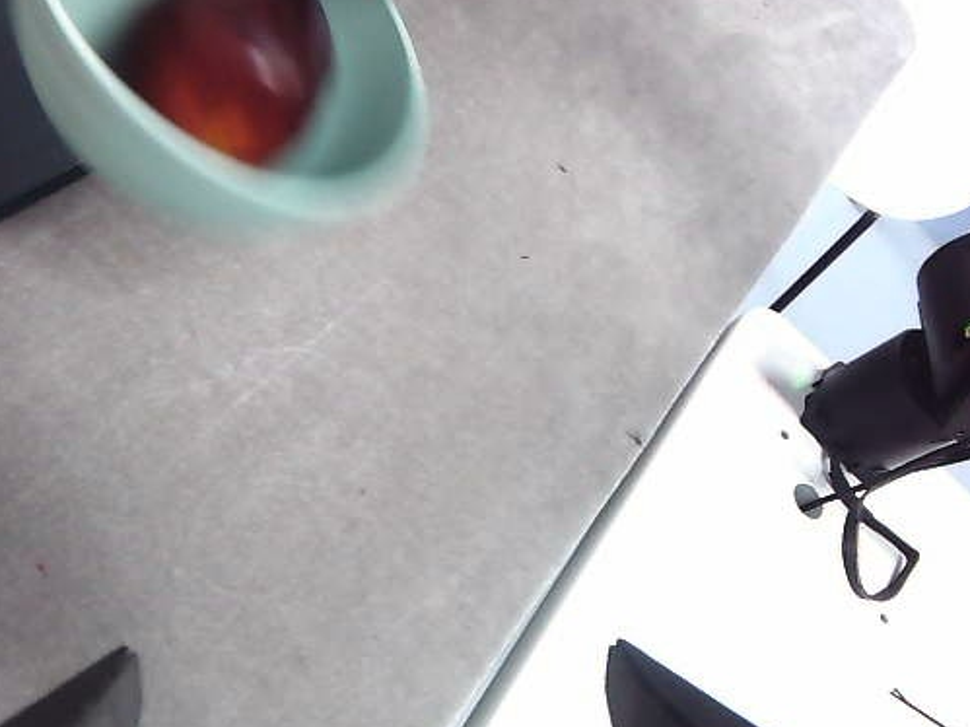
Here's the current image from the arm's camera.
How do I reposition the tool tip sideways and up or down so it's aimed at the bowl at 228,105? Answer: The move is 5.1 cm left and 7.7 cm up.
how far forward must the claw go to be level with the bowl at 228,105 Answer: Roughly 21.9 cm ahead of the tips.
